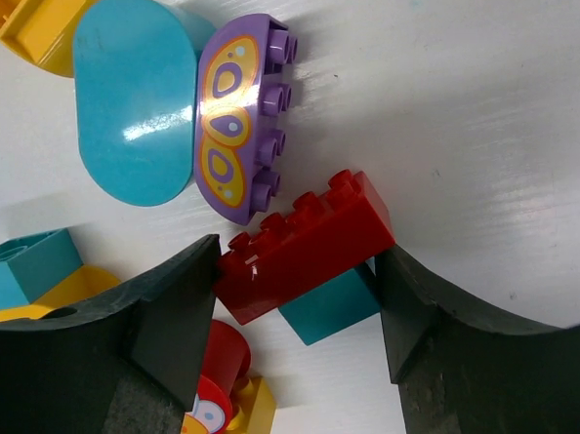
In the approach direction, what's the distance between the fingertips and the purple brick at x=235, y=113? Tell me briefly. The approach-axis offset between the TCP and the purple brick at x=235, y=113 is 0.9 cm.
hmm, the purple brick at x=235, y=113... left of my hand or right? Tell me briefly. Horizontally, the purple brick at x=235, y=113 is offset from the gripper to the left.
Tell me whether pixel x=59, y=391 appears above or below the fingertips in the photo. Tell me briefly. In the photo, pixel x=59, y=391 is below the fingertips.
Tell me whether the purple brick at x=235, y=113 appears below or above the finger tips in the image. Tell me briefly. The purple brick at x=235, y=113 appears above the finger tips in the image.
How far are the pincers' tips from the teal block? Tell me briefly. The teal block lies roughly 2.8 cm from the fingertips.
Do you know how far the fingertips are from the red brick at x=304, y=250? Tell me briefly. The straight-line distance between the gripper tips and the red brick at x=304, y=250 is 2.8 cm.
